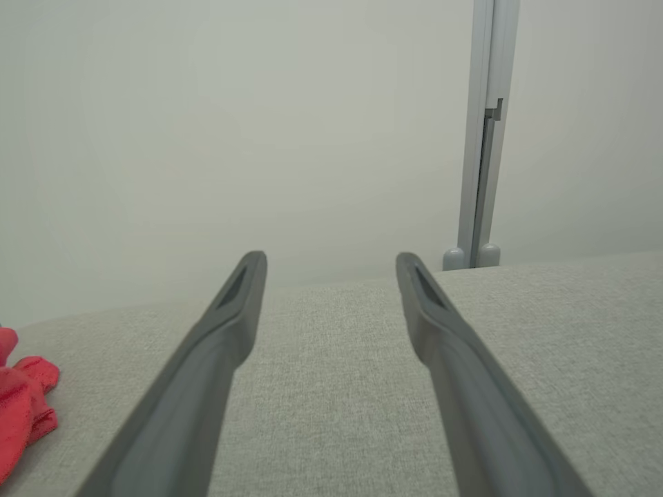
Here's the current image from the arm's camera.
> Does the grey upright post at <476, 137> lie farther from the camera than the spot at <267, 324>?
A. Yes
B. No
A
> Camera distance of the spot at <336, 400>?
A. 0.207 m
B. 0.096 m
A
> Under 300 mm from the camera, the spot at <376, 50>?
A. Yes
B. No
B
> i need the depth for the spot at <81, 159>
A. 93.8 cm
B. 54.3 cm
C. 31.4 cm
B
